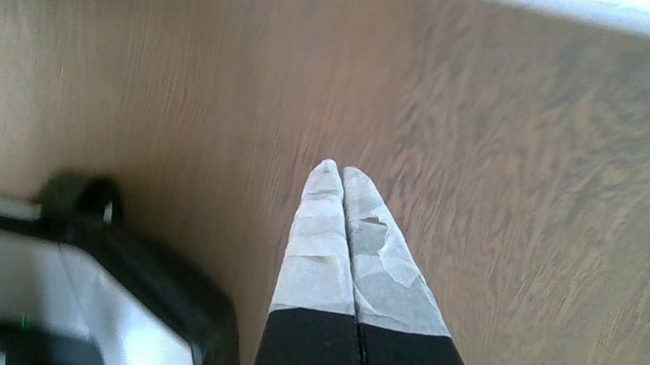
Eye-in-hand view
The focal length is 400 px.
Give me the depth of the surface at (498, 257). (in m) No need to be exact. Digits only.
0.62
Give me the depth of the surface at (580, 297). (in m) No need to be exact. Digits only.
0.64
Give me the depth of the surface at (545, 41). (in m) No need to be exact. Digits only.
0.53
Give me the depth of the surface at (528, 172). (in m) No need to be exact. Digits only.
0.58
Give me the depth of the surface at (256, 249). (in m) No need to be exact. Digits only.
0.61
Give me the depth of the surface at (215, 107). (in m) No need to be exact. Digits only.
0.56
